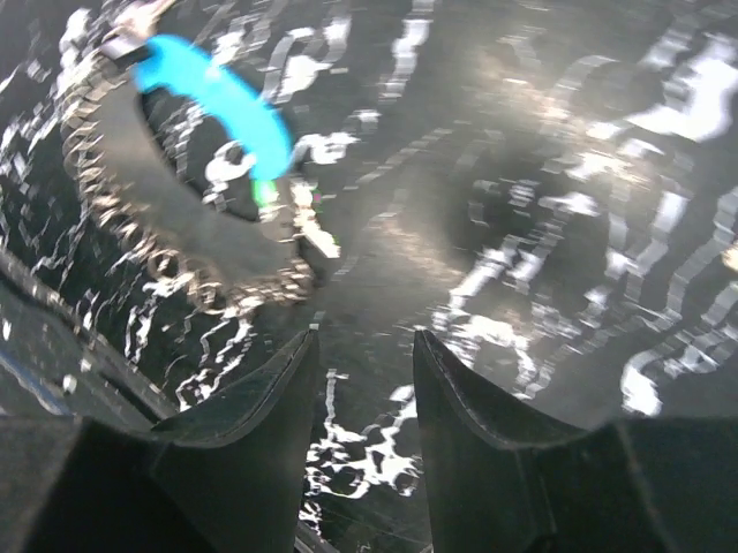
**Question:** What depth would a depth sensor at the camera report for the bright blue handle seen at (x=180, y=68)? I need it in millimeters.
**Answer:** 262mm

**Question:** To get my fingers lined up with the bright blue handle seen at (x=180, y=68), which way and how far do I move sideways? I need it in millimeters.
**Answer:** left by 110mm

